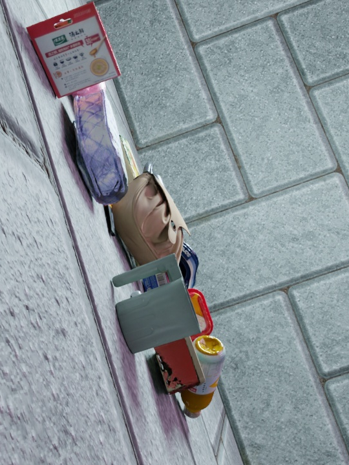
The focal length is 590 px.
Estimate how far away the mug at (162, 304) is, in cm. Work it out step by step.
Edges: (138, 266), (165, 344)
Real size: about 11.9 cm
Size in pixels = sqrt((165 - 138)^2 + (344 - 266)^2) = 83 px
Depth = focal length * real size / size in pixels = 590 * 11.9 / 83 = 84.6 cm
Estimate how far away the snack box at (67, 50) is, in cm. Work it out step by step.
Edges: (59, 14), (87, 87)
Real size: about 12.6 cm
Size in pixels = sqrt((87 - 59)^2 + (87 - 14)^2) = 78 px
Depth = focal length * real size / size in pixels = 590 * 12.6 / 78 = 95.3 cm
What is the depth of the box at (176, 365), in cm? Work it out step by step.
Edges: (172, 342), (187, 389)
Real size: about 8.6 cm
Size in pixels = sqrt((187 - 172)^2 + (389 - 342)^2) = 49 px
Depth = focal length * real size / size in pixels = 590 * 8.6 / 49 = 103.6 cm
